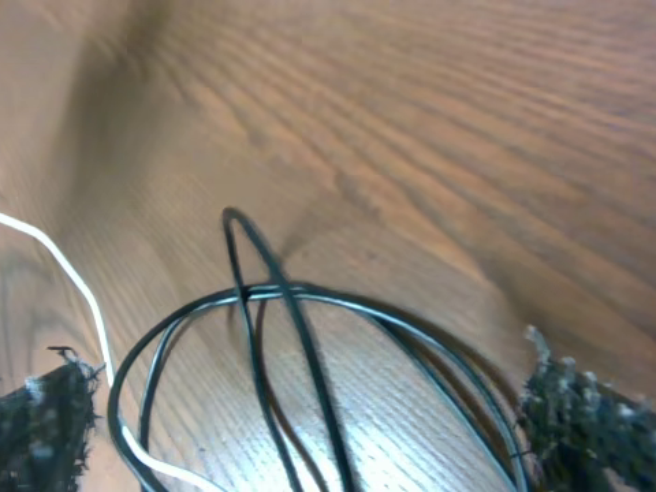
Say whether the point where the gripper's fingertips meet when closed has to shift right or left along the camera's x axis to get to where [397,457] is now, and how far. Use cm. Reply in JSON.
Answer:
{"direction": "right", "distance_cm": 3.6}

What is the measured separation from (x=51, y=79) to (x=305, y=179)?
15.44 inches

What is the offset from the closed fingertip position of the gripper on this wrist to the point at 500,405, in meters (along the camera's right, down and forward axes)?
(0.074, 0.028, 0.084)

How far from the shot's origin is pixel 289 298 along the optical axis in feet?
0.779

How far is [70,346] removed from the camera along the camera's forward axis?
0.311 m

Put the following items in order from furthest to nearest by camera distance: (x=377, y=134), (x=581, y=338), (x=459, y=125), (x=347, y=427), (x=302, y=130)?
(x=302, y=130) > (x=377, y=134) > (x=459, y=125) > (x=347, y=427) > (x=581, y=338)

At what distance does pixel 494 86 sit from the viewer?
0.222 metres

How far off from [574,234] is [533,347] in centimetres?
4.9

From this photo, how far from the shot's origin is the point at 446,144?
0.224 meters

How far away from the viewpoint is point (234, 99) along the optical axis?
0.312 meters

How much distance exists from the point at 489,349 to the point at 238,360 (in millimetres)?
129

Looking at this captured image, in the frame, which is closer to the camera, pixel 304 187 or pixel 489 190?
pixel 489 190

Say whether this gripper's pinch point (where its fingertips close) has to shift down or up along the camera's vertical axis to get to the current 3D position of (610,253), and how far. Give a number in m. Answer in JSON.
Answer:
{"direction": "up", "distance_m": 0.031}

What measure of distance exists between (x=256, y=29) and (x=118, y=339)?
0.244m

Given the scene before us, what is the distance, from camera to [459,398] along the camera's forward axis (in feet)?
0.609

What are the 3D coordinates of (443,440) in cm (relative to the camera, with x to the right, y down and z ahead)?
(4.7, 7.9, 18.3)

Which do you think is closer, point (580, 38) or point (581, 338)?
point (581, 338)

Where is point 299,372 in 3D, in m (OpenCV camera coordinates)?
(-0.014, 0.063, 0.222)

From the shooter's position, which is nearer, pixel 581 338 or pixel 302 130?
pixel 581 338

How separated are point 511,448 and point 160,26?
1.374 ft

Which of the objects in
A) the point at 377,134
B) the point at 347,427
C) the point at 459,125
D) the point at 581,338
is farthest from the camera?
the point at 377,134

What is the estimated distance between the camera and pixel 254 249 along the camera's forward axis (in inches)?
10.20

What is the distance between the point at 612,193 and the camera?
18.4 cm

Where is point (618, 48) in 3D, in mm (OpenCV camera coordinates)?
(127, -86, 201)

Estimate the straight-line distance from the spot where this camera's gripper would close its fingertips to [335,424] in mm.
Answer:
121

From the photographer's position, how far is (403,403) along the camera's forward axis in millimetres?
195
